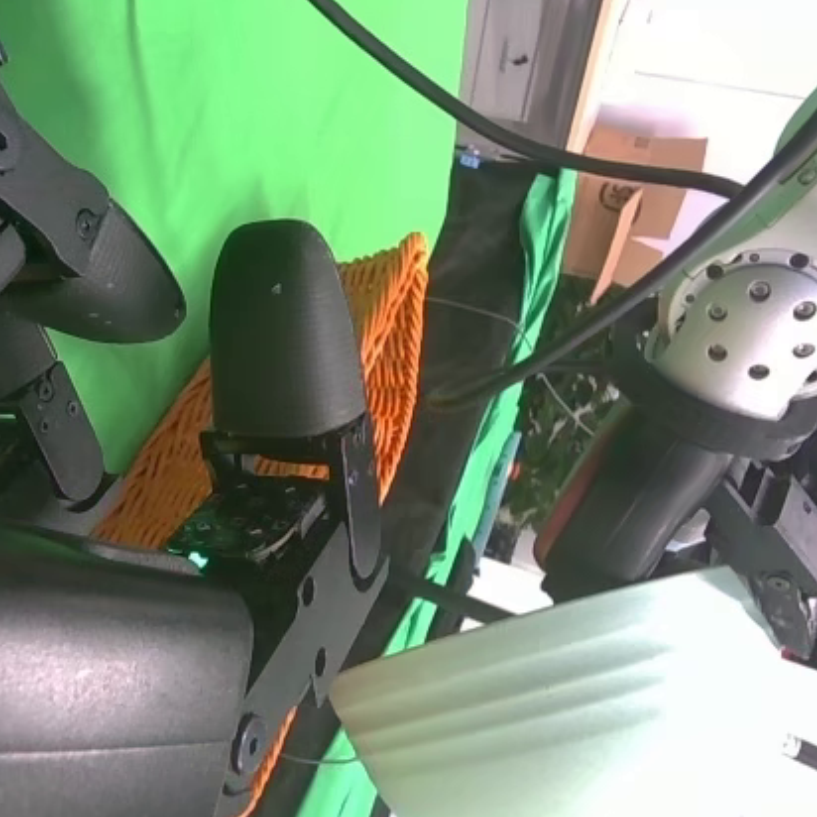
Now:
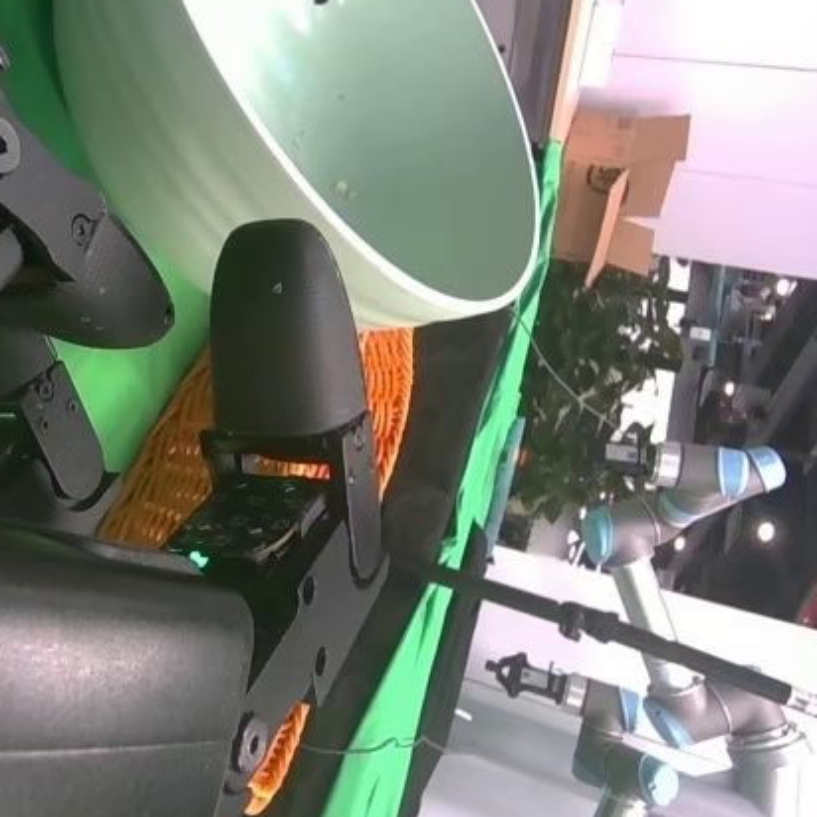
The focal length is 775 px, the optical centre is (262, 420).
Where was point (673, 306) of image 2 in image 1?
hidden
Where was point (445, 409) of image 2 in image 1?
[442, 422]
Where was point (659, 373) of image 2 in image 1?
hidden
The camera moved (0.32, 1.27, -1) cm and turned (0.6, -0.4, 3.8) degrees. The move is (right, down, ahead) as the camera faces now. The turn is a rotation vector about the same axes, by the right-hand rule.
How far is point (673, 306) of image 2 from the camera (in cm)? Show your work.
In image 1: hidden, so can't triangulate
Estimated depth ≈ 446.1 cm
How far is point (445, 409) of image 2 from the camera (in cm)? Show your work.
In image 1: (442, 422)
Lens distortion: small
With the camera's turn undone = (442, 422) rotated by (-0.6, 0.4, -3.8) degrees = (448, 418)
Disparity in y = 418 − 409 = 9 px, too small to triangulate
Estimated depth ≈ 108.4 cm
